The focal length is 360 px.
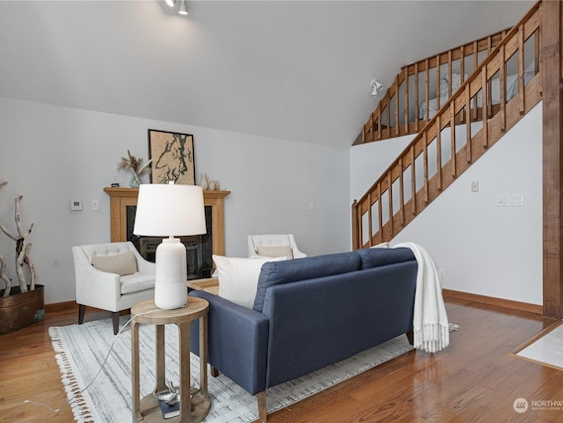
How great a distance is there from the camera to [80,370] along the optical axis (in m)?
2.47

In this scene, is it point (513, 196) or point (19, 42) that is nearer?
point (19, 42)

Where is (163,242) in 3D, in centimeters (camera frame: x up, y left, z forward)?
(-18, 68, 203)

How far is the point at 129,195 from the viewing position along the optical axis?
429 cm

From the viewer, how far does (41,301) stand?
352 cm

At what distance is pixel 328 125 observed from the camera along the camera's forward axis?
6044 mm

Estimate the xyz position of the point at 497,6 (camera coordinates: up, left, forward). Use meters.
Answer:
(2.87, -3.02, 5.09)

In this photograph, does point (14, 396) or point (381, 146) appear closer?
point (14, 396)

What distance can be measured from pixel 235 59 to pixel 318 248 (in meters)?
3.46

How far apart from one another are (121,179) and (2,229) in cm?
135

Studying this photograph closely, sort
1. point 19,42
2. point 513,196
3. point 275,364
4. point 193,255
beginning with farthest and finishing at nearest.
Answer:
1. point 193,255
2. point 513,196
3. point 19,42
4. point 275,364

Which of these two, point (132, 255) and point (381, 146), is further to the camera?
point (381, 146)

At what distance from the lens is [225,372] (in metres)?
2.03

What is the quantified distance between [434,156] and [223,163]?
3102mm

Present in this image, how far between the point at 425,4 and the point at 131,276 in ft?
16.6

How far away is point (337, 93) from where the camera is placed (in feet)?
18.3

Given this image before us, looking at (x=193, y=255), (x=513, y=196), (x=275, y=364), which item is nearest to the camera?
(x=275, y=364)

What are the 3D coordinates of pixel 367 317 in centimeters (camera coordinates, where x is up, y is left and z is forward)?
(-71, -57, 240)

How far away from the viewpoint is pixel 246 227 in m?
5.47

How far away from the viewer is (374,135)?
6.43m

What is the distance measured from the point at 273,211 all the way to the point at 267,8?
2.92m

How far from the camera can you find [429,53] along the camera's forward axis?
5.65 meters

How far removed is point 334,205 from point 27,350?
507cm
